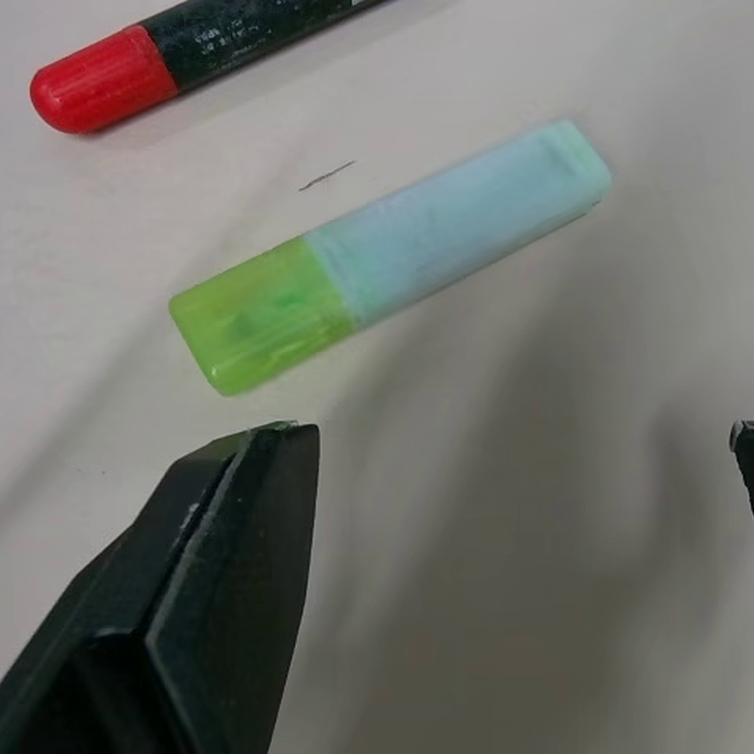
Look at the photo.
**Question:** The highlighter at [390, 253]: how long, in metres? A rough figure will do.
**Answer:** 0.10 m.

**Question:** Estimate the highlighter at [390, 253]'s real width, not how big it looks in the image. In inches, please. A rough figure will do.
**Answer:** 1 in.

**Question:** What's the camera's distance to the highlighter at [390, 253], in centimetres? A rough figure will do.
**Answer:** 14 cm.

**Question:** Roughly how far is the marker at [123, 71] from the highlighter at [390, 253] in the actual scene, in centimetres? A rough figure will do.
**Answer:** 8 cm.

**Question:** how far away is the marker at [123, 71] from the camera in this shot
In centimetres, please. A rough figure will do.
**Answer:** 14 cm.

